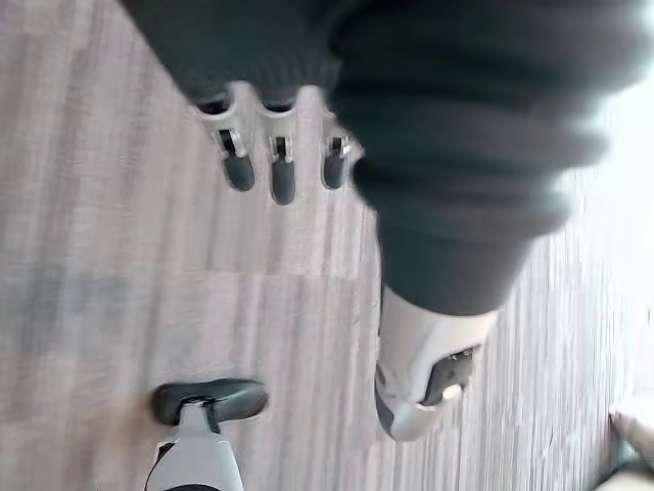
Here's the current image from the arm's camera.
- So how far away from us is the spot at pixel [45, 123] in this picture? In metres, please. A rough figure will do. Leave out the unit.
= 0.44
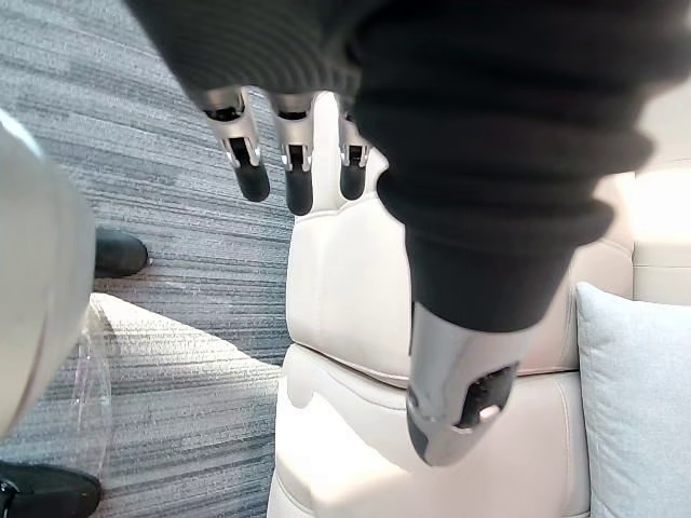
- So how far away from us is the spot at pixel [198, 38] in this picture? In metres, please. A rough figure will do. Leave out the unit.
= 0.06
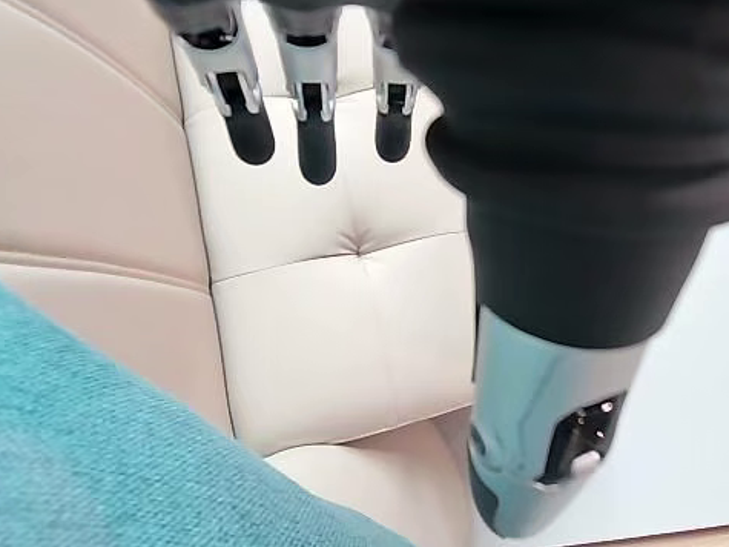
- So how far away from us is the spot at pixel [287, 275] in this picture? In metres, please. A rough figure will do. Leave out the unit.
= 0.58
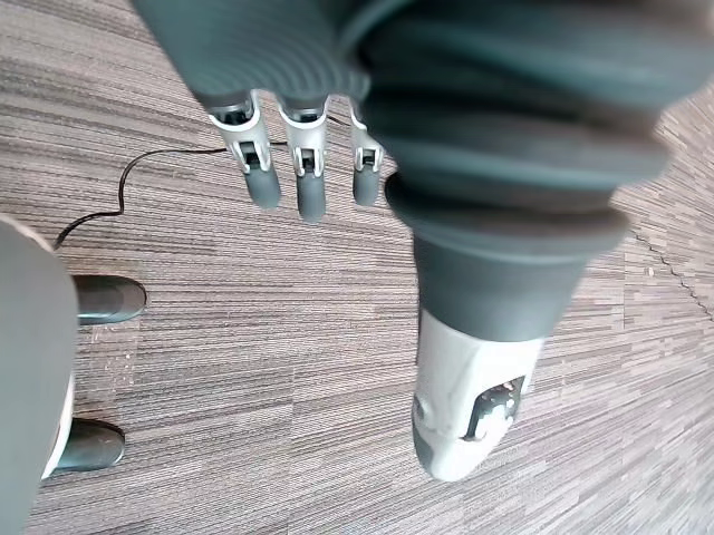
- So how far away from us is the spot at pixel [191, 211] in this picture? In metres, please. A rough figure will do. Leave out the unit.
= 0.55
